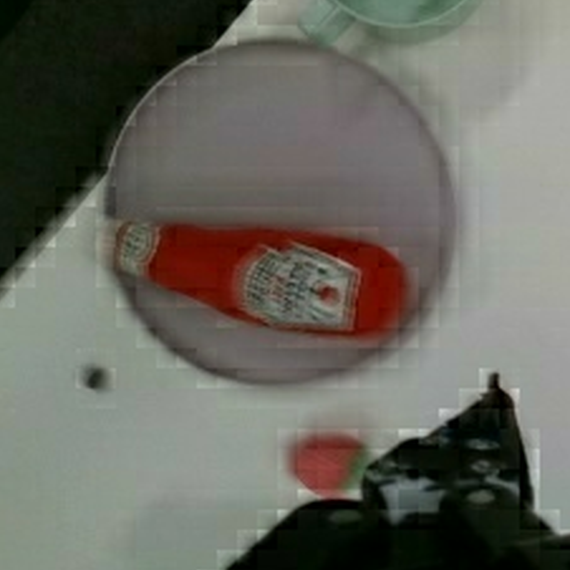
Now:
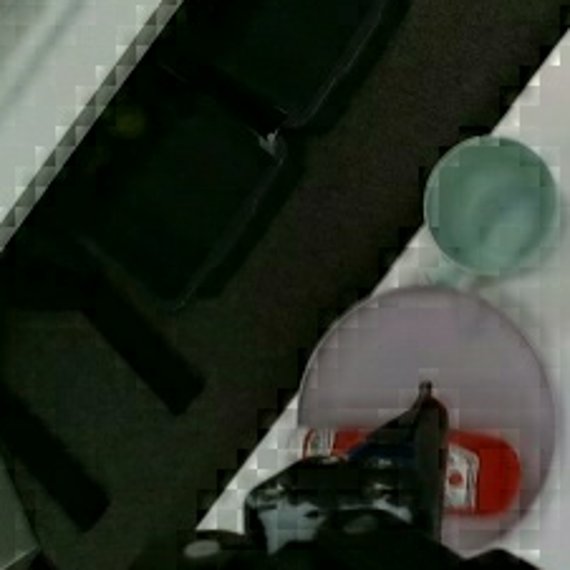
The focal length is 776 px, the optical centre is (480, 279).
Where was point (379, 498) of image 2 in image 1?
on the gripper
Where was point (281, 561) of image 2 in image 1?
on the gripper
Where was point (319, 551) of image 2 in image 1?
on the gripper
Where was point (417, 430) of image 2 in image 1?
on the gripper
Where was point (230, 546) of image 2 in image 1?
on the gripper
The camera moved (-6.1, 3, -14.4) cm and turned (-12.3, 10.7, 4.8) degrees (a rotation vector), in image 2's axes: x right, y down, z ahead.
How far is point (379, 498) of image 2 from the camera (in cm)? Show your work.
In image 1: it moves with the camera, so can't triangulate
Estimated depth ≈ 11.2 cm
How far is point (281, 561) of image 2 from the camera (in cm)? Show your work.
In image 1: it moves with the camera, so can't triangulate
Estimated depth ≈ 10.1 cm
